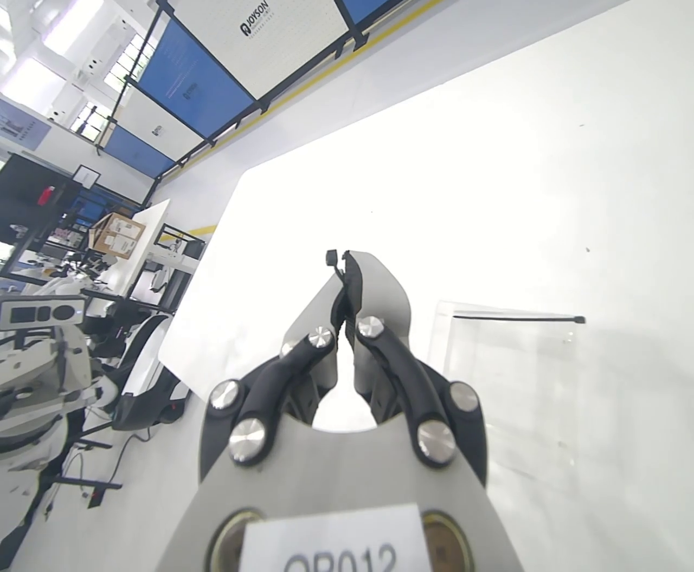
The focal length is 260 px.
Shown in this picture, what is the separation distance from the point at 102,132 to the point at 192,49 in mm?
3042

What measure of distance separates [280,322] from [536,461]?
0.337 metres

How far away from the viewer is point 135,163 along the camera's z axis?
13.823 ft

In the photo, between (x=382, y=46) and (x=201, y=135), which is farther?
(x=201, y=135)

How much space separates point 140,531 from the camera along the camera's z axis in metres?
1.432

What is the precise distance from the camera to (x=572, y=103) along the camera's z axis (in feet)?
0.835

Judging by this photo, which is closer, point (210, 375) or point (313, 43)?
point (210, 375)

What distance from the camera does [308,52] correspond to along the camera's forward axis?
2.179 metres

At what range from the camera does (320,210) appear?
447 mm

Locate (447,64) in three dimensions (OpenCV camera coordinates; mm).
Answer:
(505, -1103, 1303)

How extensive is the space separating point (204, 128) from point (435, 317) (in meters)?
4.226

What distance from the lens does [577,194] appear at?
0.222 metres

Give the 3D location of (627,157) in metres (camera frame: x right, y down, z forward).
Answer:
(0.235, -0.098, 0.210)

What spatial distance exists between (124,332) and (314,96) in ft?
9.351

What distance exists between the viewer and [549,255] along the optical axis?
0.710 ft

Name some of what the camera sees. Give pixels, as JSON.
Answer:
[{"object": "clear flat tray", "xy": [542, 378]}, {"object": "loose black zip tie", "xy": [580, 320]}]

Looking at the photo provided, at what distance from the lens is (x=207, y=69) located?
2.495 metres

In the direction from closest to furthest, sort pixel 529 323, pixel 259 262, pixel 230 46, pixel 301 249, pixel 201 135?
pixel 529 323 → pixel 301 249 → pixel 259 262 → pixel 230 46 → pixel 201 135
